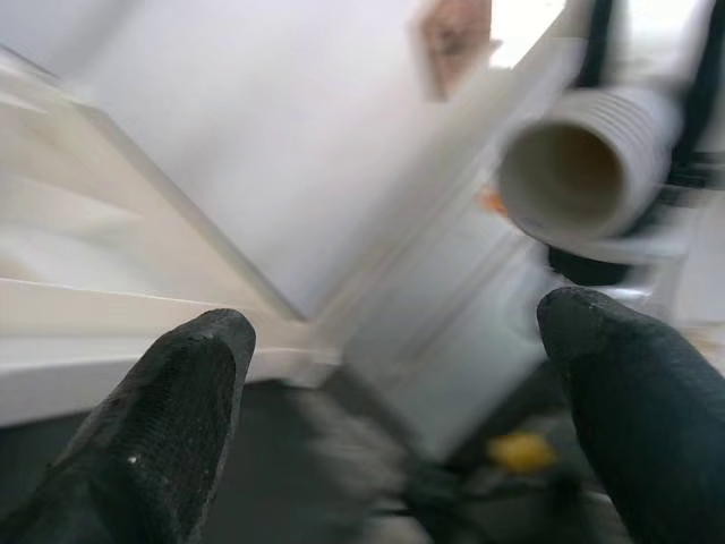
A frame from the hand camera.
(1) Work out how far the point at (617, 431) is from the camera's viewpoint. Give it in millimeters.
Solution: 70
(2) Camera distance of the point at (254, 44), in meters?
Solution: 0.797
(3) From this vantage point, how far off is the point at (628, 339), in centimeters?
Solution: 7.2
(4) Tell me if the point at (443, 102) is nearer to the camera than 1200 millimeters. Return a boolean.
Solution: True
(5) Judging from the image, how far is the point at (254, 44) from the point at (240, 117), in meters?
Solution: 0.125
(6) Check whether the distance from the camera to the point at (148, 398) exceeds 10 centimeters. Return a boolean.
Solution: False
